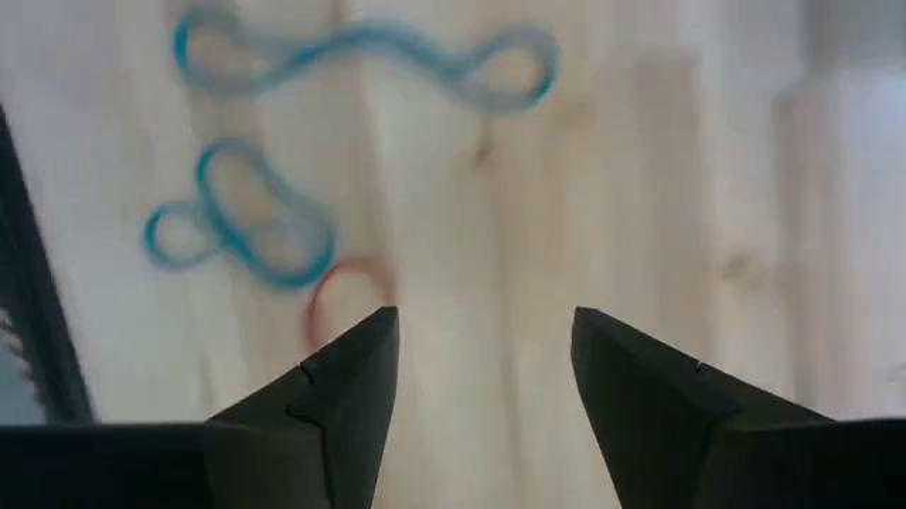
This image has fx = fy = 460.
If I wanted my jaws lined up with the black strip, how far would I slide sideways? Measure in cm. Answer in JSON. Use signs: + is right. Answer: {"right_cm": -18.8}
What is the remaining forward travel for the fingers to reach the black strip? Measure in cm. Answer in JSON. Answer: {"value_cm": 7.7}
